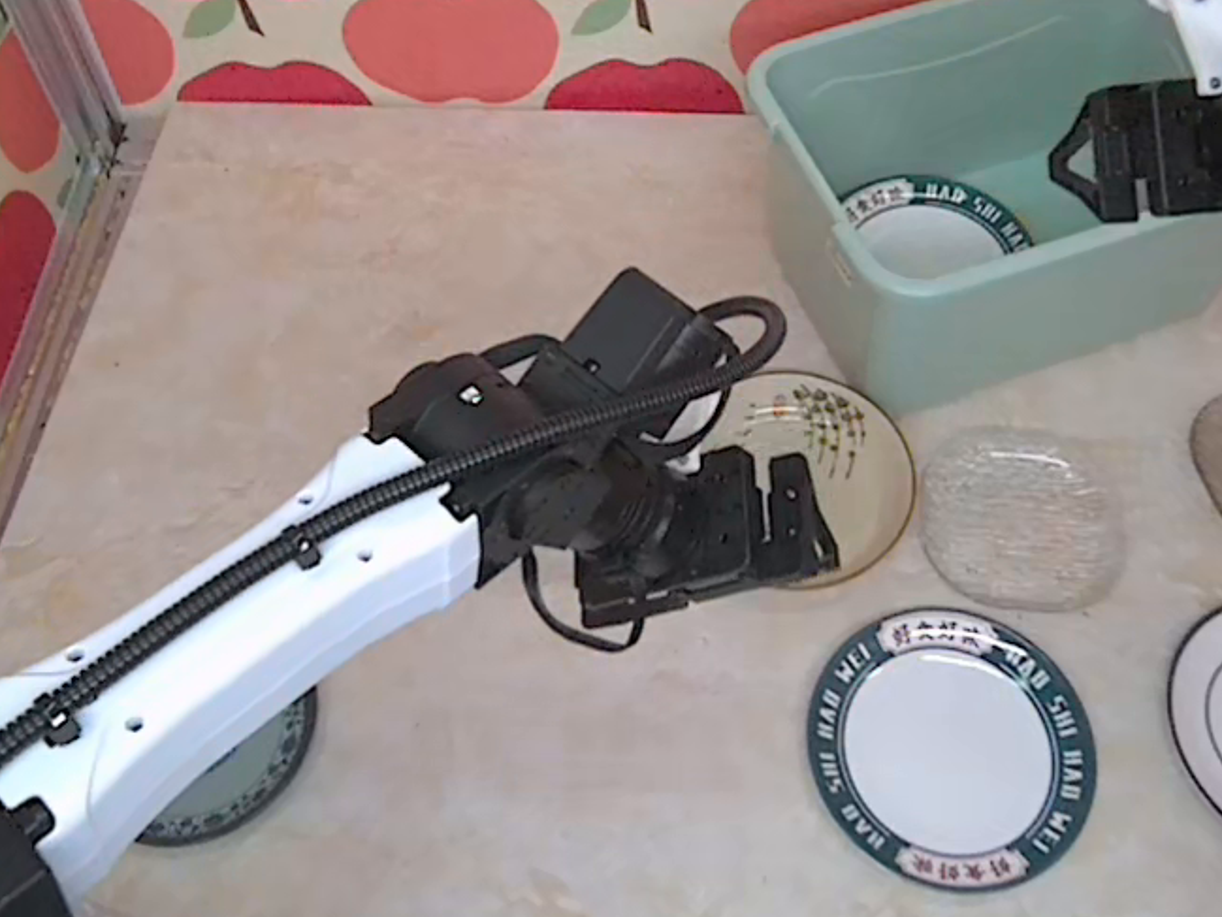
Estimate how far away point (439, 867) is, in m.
0.843
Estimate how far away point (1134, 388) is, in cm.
106.5
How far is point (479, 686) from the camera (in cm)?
91.4
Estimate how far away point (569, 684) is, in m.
0.915
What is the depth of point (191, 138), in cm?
123.3
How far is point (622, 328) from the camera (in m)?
0.609
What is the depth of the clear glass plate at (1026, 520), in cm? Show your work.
Endpoints: (919, 520), (1134, 520)
Physical size ≈ 15.1 cm
Apparent size = 1134 − 919 = 215 px
Focal length ≈ 1380 px
Distance from the camera = focal length × physical size ÷ apparent size = 1380 × 15.1 ÷ 215 = 96.9 cm
